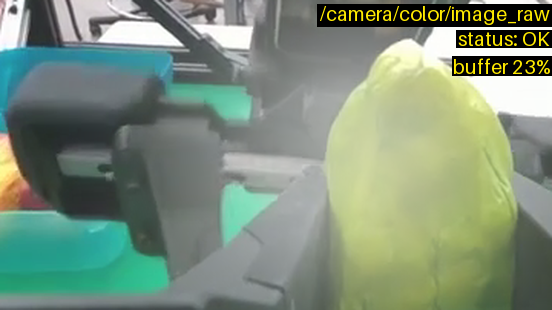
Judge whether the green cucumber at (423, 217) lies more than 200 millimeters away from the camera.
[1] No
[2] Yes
1

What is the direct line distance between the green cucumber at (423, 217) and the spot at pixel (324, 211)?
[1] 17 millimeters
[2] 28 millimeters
1

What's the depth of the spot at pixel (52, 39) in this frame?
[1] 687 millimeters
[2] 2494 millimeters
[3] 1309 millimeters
1

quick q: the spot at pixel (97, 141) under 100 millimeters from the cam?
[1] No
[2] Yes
1

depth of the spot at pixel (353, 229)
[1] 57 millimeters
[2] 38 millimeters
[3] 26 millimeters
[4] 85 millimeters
4

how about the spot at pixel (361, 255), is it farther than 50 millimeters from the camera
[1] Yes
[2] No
1

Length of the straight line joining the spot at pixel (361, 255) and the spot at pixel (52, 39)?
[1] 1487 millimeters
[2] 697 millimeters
2

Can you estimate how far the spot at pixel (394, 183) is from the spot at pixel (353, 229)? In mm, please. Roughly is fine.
11 millimeters.

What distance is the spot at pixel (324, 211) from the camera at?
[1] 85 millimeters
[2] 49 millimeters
1

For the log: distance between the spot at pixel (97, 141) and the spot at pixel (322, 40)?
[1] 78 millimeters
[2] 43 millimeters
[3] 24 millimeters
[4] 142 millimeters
1

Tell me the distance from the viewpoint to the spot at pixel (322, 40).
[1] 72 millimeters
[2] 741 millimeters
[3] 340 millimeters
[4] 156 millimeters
4

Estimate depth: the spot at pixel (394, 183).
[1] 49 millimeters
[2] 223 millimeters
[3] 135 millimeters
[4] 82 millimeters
4

